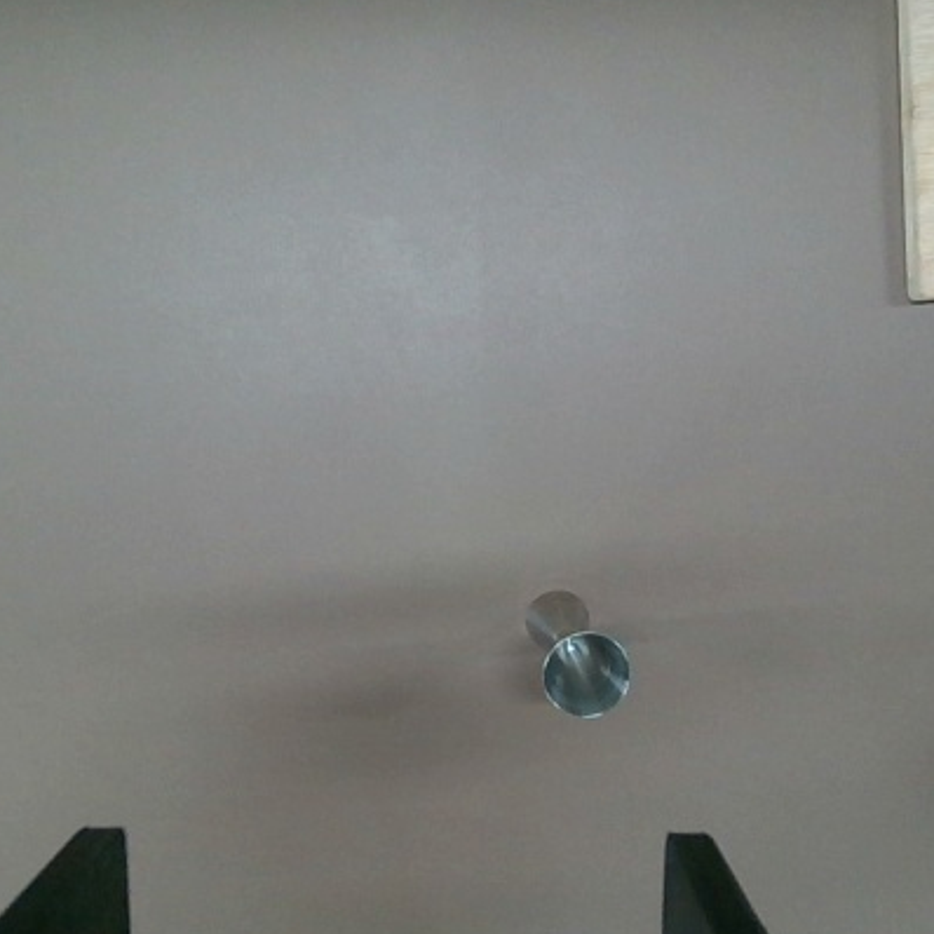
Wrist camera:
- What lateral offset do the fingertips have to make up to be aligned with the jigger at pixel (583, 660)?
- right: 78 mm
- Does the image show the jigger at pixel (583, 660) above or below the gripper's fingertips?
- above
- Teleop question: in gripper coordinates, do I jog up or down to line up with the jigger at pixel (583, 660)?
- down
